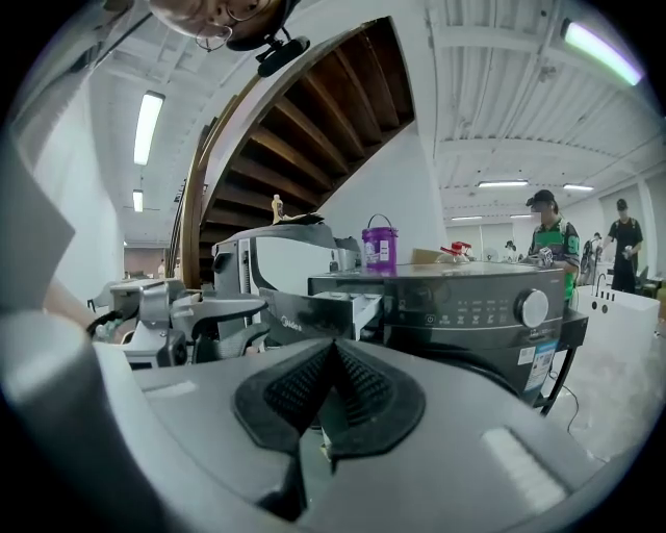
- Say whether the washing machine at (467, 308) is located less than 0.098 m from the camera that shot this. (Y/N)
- N
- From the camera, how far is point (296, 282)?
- about 0.63 m
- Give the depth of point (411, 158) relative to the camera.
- about 1.50 m
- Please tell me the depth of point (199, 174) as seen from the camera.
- about 1.07 m
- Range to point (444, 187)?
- about 3.21 m
